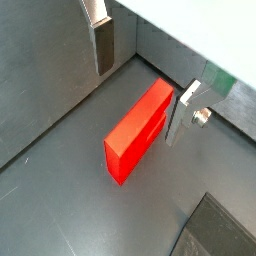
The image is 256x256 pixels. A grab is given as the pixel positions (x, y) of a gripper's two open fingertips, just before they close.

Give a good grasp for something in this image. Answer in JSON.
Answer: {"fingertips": [[119, 116], [159, 151]]}

